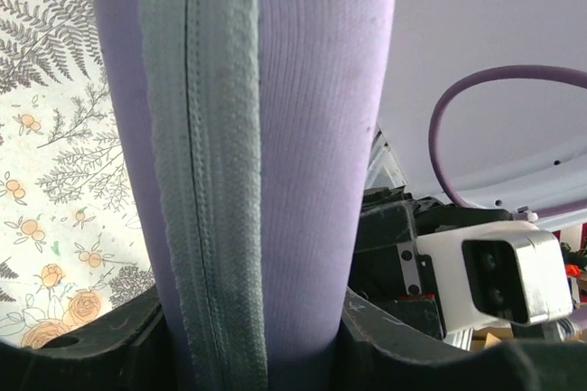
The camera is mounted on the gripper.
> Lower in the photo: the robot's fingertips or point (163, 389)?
point (163, 389)
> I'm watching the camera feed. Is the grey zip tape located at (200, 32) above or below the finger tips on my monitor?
above
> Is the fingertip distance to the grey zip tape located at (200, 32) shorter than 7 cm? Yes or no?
no
